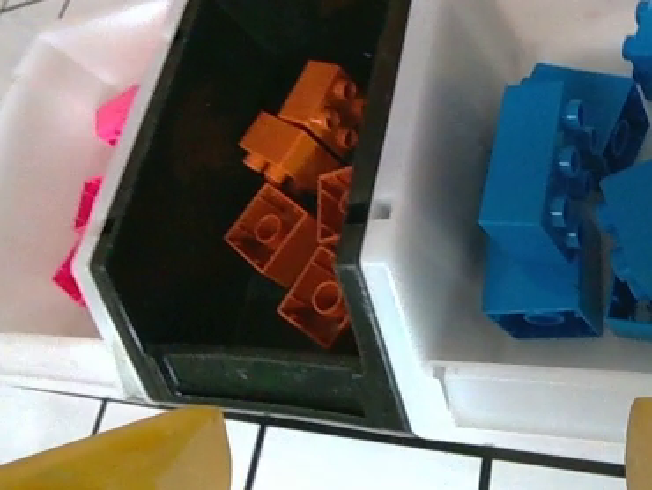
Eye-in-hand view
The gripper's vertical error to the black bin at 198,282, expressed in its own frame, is 9.5 centimetres down.
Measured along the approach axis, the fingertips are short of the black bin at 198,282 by 17.4 centimetres.
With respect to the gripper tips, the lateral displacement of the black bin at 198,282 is 9.1 centimetres to the left.
